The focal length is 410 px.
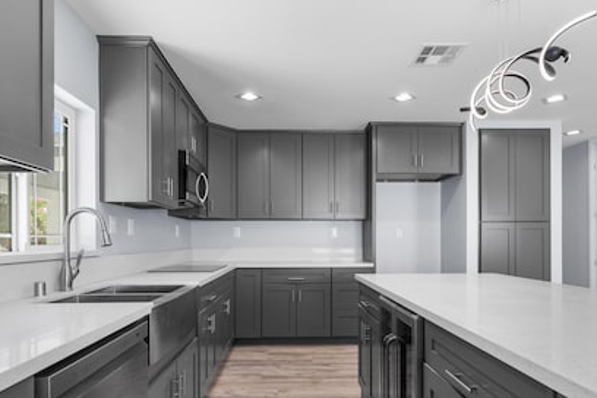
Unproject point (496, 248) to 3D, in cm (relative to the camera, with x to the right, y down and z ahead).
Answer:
(222, 57, 451)

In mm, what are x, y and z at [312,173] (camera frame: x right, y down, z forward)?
(167, -284, 4922)

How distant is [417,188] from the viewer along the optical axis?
5226 mm

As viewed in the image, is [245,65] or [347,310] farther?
[347,310]

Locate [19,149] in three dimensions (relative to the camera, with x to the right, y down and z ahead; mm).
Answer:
(-884, -149, 1315)

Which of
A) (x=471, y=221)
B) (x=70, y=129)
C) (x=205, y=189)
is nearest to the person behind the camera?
(x=70, y=129)

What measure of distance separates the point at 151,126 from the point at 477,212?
3.59 meters

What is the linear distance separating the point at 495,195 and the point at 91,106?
4.06 metres

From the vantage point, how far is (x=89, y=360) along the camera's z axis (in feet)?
3.56

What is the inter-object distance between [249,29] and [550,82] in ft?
8.51

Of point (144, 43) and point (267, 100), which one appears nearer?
point (144, 43)

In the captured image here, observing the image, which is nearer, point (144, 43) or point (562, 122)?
point (144, 43)

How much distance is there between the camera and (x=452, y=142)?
15.4 ft

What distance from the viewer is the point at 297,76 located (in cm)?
336

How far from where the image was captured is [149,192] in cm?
259

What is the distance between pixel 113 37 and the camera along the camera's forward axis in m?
2.68

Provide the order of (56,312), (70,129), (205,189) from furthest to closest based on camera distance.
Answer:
(205,189) > (70,129) > (56,312)

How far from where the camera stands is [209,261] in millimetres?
4973

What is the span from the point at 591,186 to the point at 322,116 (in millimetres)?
3991

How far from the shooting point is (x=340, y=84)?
352cm

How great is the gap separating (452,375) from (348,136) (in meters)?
4.00

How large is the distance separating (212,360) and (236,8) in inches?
94.2

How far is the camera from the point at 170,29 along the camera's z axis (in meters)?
2.62
